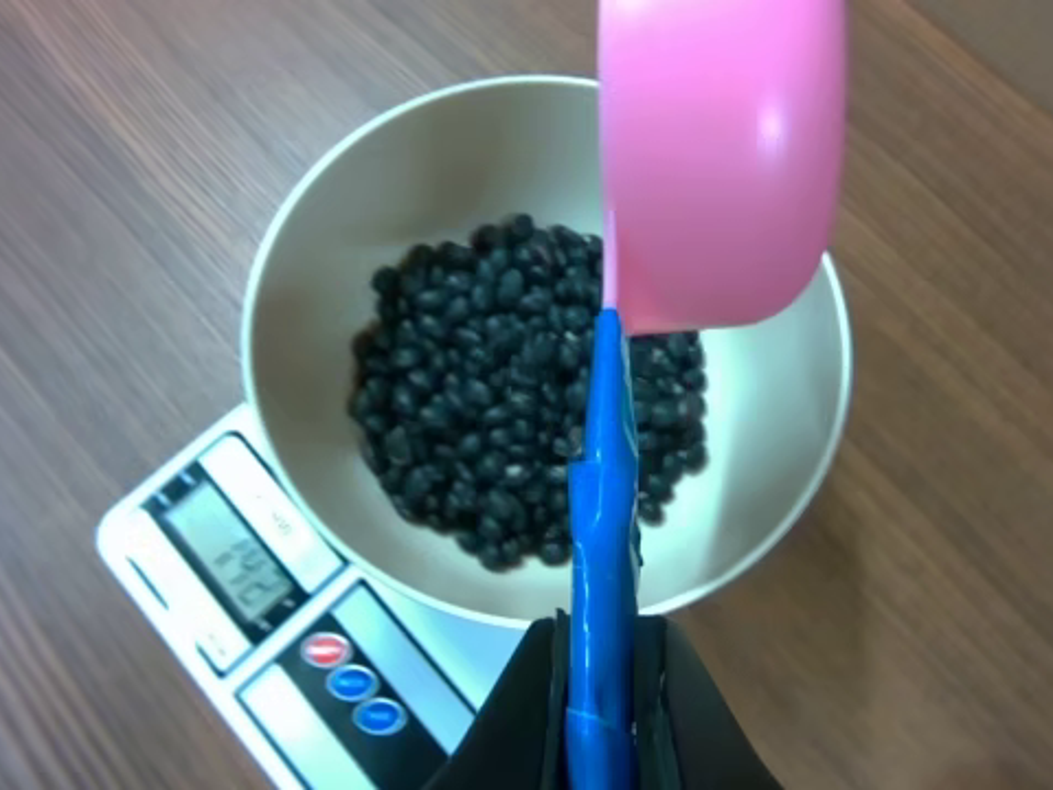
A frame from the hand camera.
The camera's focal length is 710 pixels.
(1) Tell me how wide the display at [244, 569] is.
Solution: 1.9 centimeters
(2) The display at [244, 569] to the scoop at [720, 69], how far?
Solution: 22.9 centimeters
(3) How long is it, the display at [244, 569]?
Solution: 5.0 centimeters
